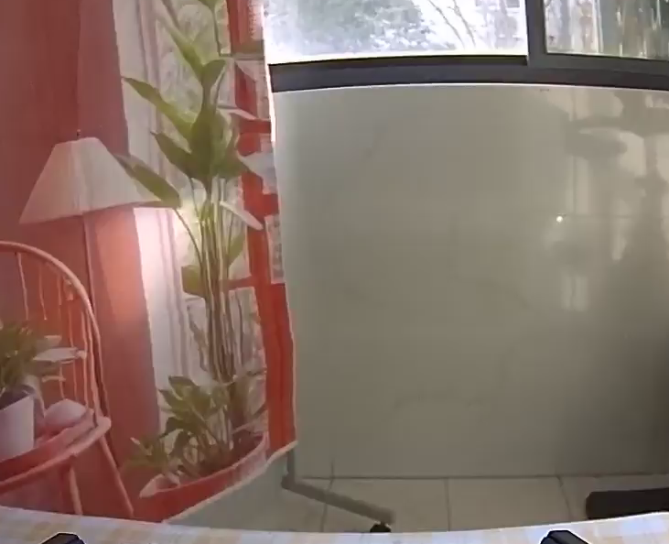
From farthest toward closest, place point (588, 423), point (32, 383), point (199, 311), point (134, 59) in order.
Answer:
point (588, 423) > point (199, 311) > point (134, 59) > point (32, 383)

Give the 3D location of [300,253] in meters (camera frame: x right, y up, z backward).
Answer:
(-0.079, 0.044, -1.594)

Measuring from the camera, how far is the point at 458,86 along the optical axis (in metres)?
1.495

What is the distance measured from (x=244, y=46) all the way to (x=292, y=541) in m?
0.984

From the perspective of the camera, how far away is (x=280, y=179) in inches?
61.51

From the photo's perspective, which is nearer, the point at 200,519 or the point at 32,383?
the point at 32,383

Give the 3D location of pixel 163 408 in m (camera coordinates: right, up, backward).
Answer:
(-0.316, -0.248, -1.217)

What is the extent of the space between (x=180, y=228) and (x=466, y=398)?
2.720 feet

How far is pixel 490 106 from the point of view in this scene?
4.918ft

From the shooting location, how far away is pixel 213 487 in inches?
52.06

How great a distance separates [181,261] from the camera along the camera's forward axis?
4.047ft

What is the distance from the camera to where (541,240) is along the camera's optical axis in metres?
1.550

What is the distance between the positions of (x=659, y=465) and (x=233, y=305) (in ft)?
3.890

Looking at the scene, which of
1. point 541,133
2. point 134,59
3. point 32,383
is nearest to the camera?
point 32,383

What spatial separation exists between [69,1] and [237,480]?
97.9 centimetres

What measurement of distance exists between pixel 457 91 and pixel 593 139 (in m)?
0.333

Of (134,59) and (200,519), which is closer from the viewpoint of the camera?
(134,59)

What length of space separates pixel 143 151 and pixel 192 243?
0.662 feet

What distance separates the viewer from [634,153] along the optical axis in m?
1.486

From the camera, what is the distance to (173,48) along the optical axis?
1174mm

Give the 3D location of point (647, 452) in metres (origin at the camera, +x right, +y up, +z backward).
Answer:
(0.831, -0.450, -1.623)

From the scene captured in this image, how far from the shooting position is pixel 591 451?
1.638 metres

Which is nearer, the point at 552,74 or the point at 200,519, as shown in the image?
the point at 200,519
